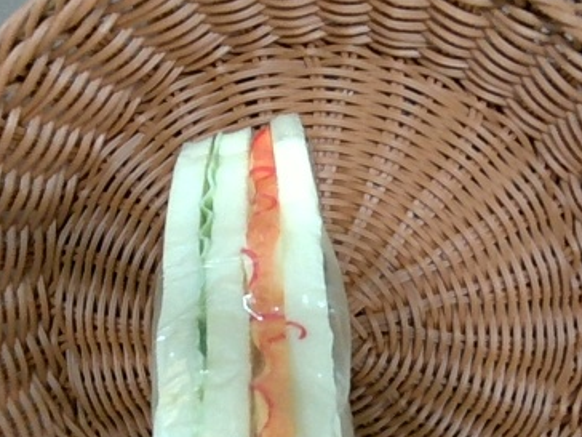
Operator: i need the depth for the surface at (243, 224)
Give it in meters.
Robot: The surface at (243, 224) appears at a camera distance of 0.194 meters.
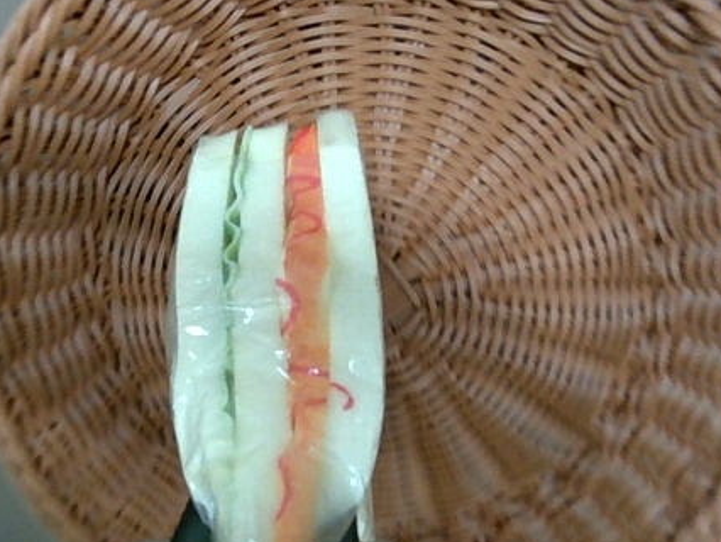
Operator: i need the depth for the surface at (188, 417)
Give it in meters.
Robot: The surface at (188, 417) appears at a camera distance of 0.138 meters.
